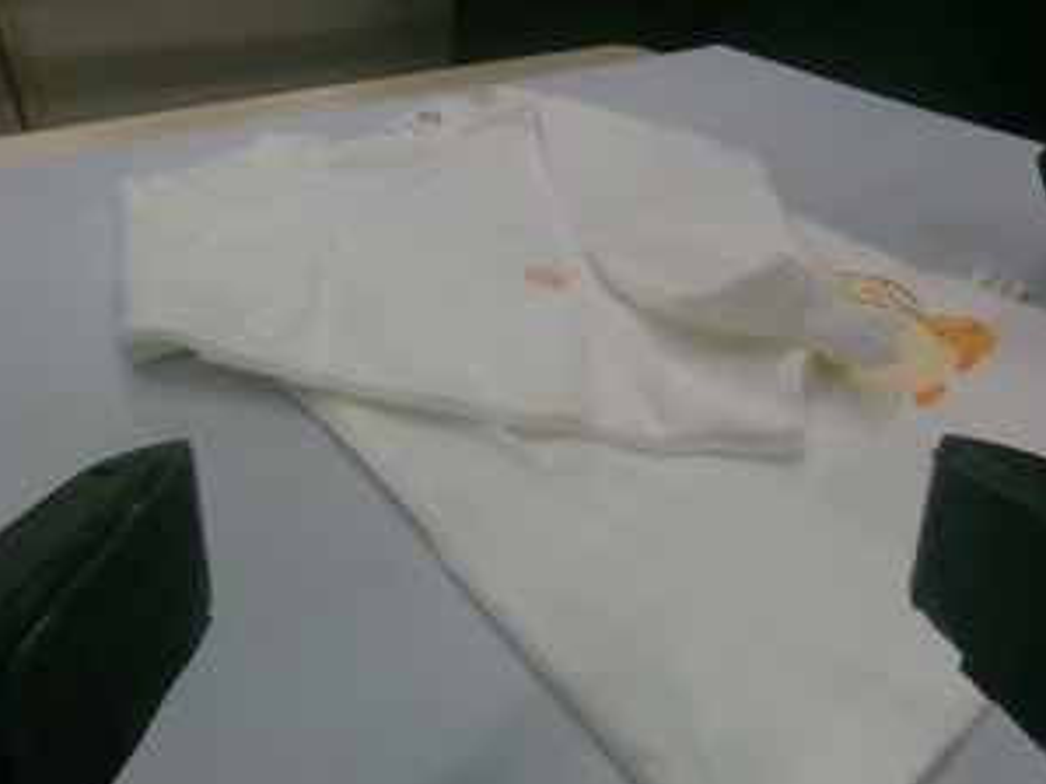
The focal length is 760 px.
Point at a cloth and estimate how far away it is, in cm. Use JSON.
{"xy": [502, 267], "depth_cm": 31.0}
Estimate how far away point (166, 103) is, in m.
1.445
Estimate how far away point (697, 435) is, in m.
0.227
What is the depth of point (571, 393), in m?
0.239
